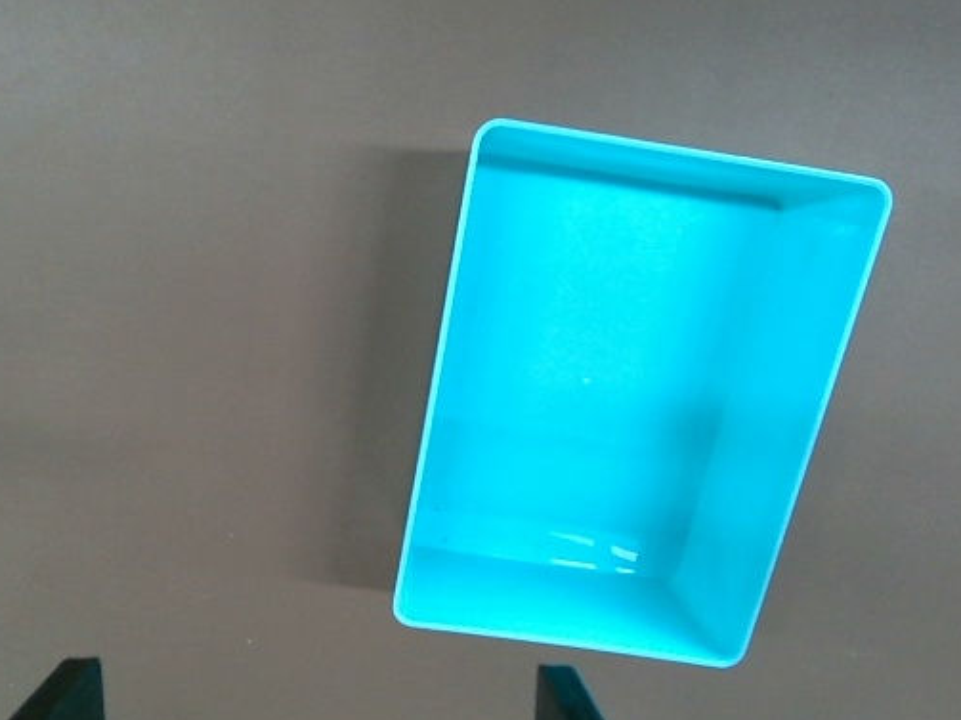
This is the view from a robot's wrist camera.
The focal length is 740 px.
[request] In the eye-in-hand camera, how far vertically is the turquoise bin near (648, 314) from the gripper's approach line (inches)? Use a full sentence.
[reply] The vertical component of the turquoise bin near (648, 314)'s offset from the gripper axis, in the wrist image, is 3.4 inches up.
[request] Relative to the gripper, how far over to the left or right is the turquoise bin near (648, 314) (inches)? Use a full sentence.
[reply] I need to move sideways to line up with the turquoise bin near (648, 314), and the move is 8.4 inches right.
[request] How far forward of the tool tip is the turquoise bin near (648, 314), along the tool axis (inches)? Use a full sentence.
[reply] Along where the gripper points, the separation between its tips and the turquoise bin near (648, 314) is 15.0 inches.
